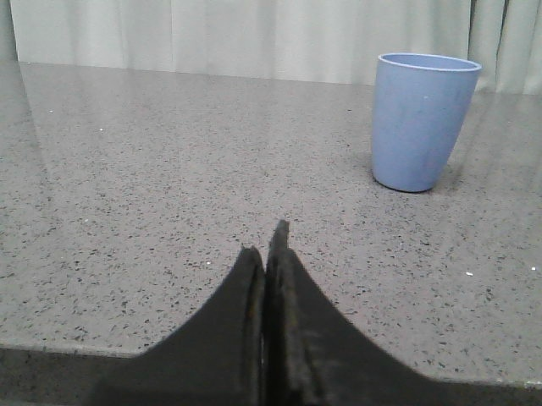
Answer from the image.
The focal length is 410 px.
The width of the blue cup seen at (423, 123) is 0.069 metres.
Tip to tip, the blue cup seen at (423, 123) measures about 0.122 metres.
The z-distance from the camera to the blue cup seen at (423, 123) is 0.320 metres.
